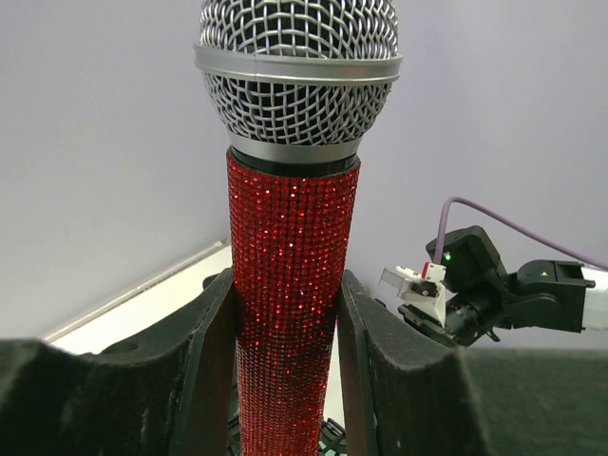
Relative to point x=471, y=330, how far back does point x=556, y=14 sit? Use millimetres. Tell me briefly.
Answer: Subtracting the depth of point x=471, y=330 from that of point x=556, y=14 gives 113 mm.
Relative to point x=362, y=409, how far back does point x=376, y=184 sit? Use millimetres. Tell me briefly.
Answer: Subtracting the depth of point x=362, y=409 from that of point x=376, y=184 gives 703 mm.
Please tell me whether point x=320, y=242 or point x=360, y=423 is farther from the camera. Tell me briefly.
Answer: Measured from the camera, the farther of point x=320, y=242 and point x=360, y=423 is point x=320, y=242.
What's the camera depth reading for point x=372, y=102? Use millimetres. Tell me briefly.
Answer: Point x=372, y=102 is at a depth of 89 mm.
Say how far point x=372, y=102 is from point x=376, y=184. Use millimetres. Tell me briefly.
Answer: The vector from point x=372, y=102 to point x=376, y=184 has a length of 704 mm.
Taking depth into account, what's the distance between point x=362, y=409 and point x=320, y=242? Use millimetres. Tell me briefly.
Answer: The distance from point x=362, y=409 to point x=320, y=242 is 46 mm.
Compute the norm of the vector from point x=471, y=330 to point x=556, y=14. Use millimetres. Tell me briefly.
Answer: The vector from point x=471, y=330 to point x=556, y=14 has a length of 482 mm.
